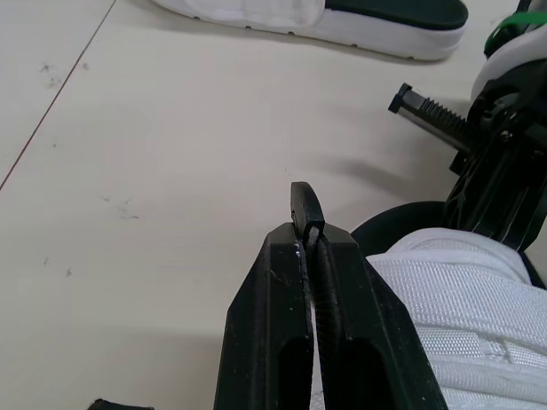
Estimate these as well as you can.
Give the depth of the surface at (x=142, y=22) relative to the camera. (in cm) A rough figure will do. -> 25
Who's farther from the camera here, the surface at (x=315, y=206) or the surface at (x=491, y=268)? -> surface at (x=491, y=268)
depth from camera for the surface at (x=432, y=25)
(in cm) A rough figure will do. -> 25
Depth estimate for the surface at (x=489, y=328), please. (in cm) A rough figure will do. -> 9
